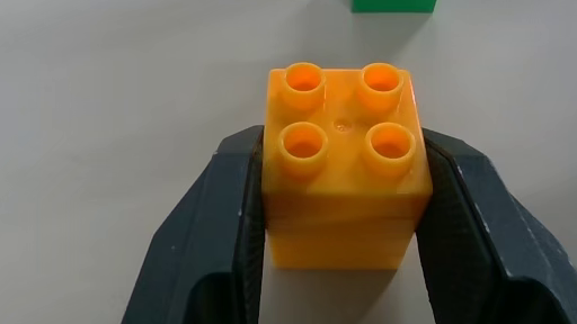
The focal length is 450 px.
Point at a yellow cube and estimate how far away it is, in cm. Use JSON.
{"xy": [343, 181], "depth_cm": 7.9}
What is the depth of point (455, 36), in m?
0.165
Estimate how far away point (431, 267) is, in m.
0.084
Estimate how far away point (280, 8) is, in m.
0.179
